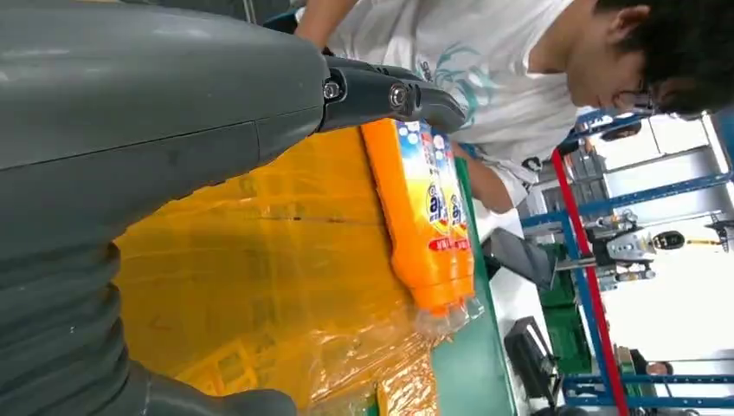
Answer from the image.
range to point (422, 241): 41.9 centimeters
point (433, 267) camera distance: 42.0 centimeters
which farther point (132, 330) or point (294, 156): point (294, 156)
